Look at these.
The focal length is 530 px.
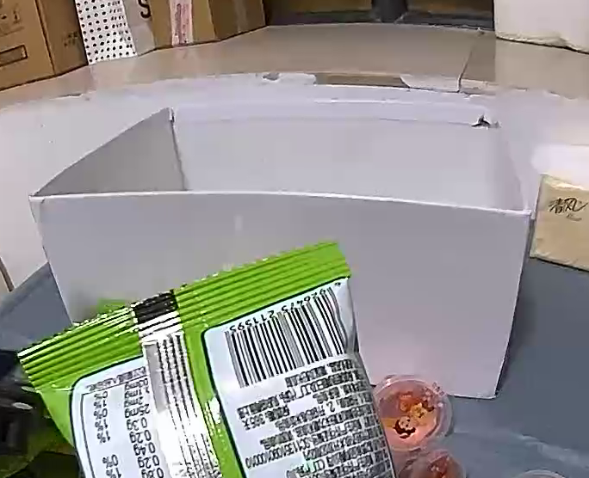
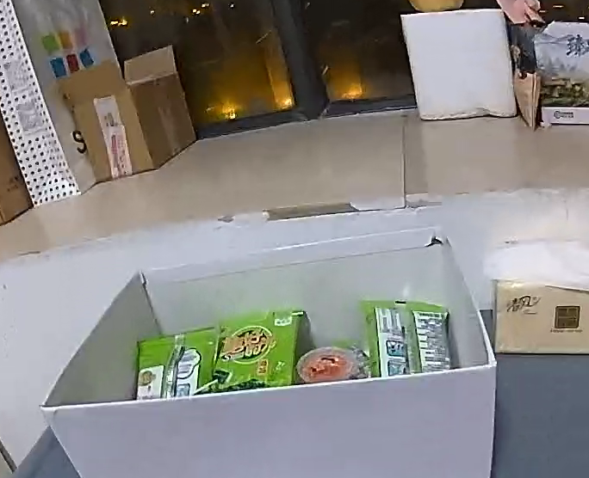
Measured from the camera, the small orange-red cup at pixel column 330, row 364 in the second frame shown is 40.3cm away.
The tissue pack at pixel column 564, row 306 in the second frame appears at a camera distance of 41.3cm.
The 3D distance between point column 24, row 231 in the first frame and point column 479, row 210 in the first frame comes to 75.6cm.
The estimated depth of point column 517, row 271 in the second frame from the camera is 42.4cm.
